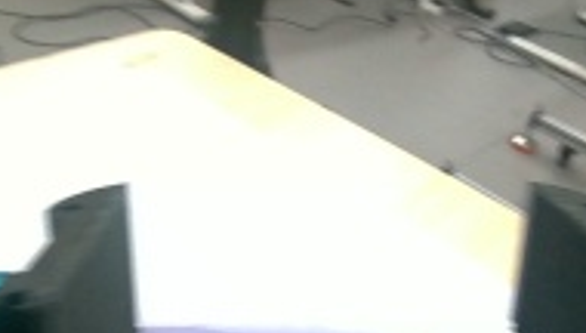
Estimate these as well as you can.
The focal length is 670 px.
Could you tell me how far apart the point at (x=387, y=38) and the point at (x=581, y=328) really are? Say it as you would aloud. -> two hundred forty-two centimetres
hey which is further back, the point at (x=387, y=38) or the point at (x=408, y=127) -> the point at (x=387, y=38)
farther from camera: the point at (x=248, y=171) than the point at (x=581, y=328)? -> yes
Give me the direct distance from the point at (x=516, y=57) to the point at (x=408, y=127). Say it as you would aloud. -> eighty-six centimetres
What's the depth to the point at (x=103, y=16)? Say it as you would aloud. -> two hundred ten centimetres
which one closer to camera, the point at (x=516, y=57) or the point at (x=35, y=16)? -> the point at (x=35, y=16)
Taking depth into account, what's the distance between the point at (x=248, y=171) and the point at (x=103, y=16)? Say it as you would aloud. -> one hundred eighty-four centimetres
